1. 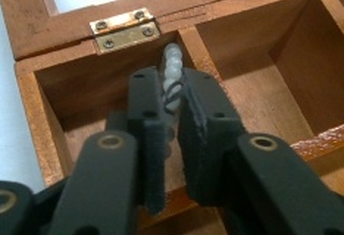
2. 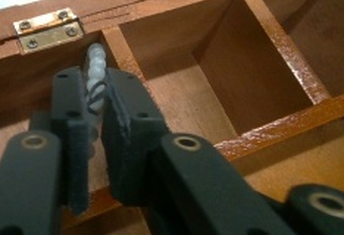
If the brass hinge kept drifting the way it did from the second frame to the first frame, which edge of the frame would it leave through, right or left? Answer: right
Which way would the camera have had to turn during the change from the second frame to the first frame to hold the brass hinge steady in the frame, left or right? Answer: right
